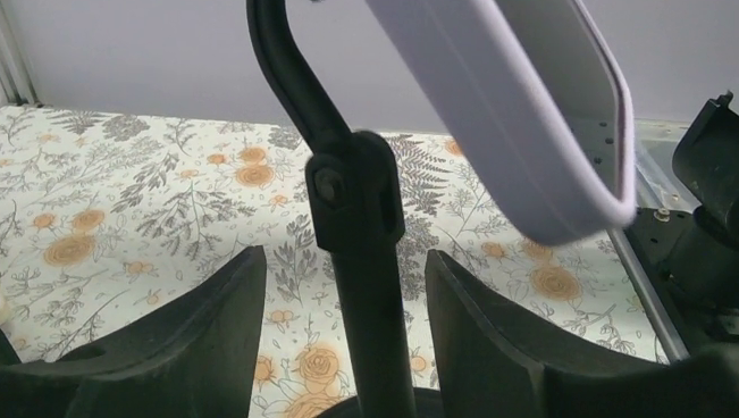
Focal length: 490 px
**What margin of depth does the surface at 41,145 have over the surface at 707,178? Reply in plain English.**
The additional distance from the camera to the surface at 41,145, beyond the surface at 707,178, is 20.3 centimeters.

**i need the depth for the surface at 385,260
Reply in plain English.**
In this image, the depth of the surface at 385,260 is roughly 12.6 centimeters.

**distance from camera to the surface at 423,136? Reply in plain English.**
The z-distance from the camera to the surface at 423,136 is 58.6 centimeters.

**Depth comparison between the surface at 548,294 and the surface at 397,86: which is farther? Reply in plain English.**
Of the surface at 548,294 and the surface at 397,86, the one farther from the camera is the surface at 397,86.

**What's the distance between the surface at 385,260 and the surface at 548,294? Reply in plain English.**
The surface at 385,260 and the surface at 548,294 sit about 30.3 centimeters from each other.

